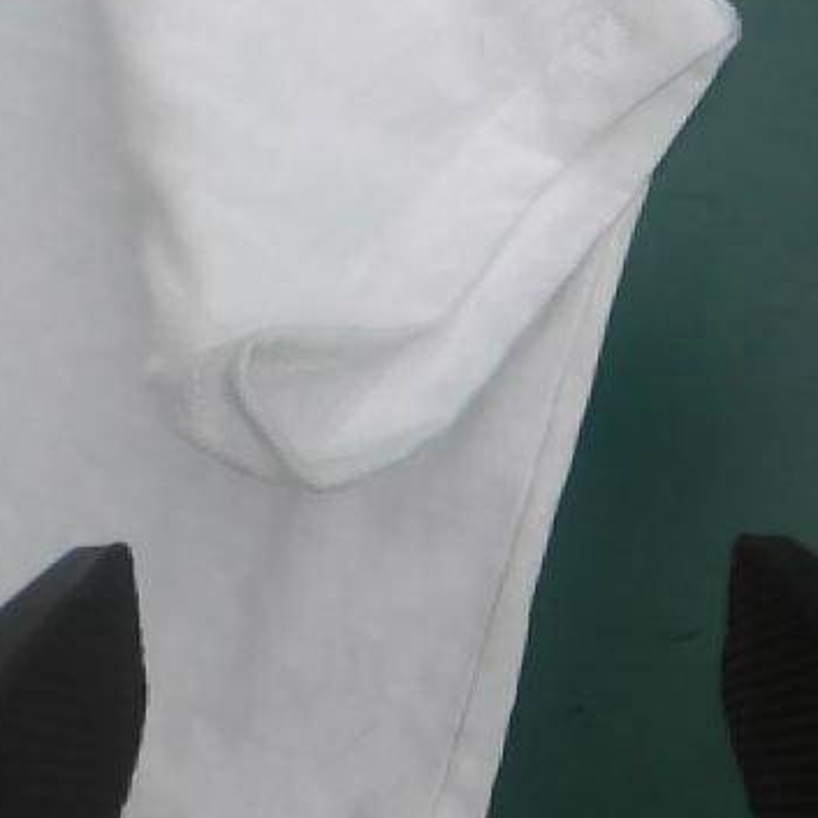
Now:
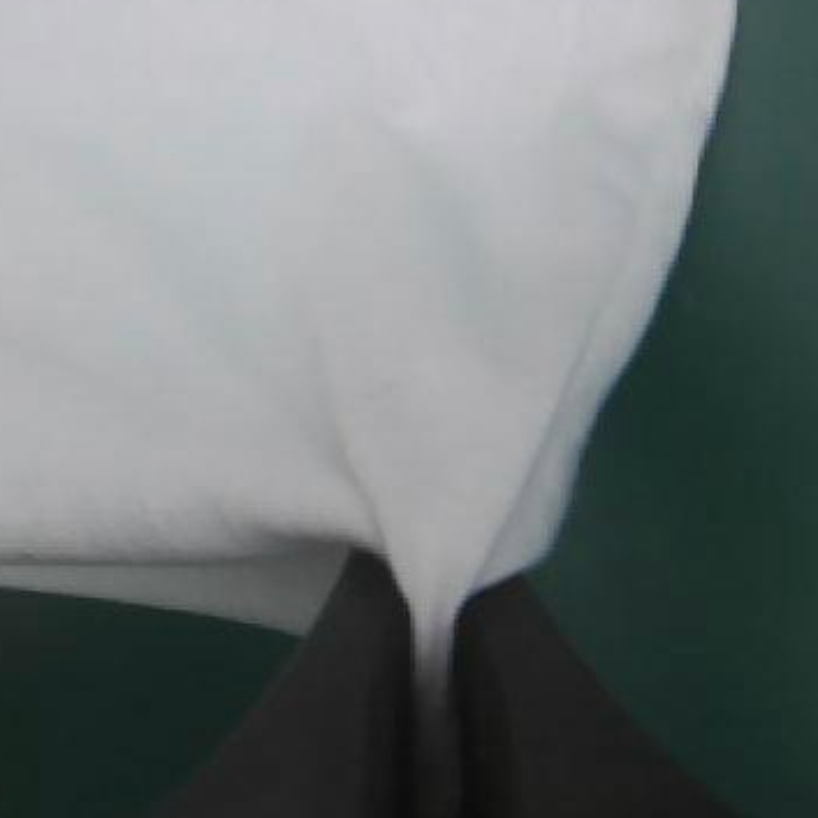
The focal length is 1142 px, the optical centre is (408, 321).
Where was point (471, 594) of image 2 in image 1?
on the gripper
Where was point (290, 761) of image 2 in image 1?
on the gripper
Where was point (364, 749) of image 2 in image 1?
on the gripper
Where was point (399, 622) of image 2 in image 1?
on the gripper
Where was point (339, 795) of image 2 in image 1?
on the gripper
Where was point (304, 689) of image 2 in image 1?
on the gripper
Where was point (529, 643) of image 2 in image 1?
on the gripper
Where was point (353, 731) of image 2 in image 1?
on the gripper
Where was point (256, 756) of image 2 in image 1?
on the gripper
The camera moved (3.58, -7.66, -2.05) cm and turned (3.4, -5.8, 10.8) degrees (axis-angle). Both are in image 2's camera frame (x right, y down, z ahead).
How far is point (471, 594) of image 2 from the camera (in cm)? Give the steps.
Same point in image 1: it moves with the camera, so can't triangulate
Estimated depth ≈ 10.4 cm
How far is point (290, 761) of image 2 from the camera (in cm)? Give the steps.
Same point in image 1: it moves with the camera, so can't triangulate
Estimated depth ≈ 7.9 cm
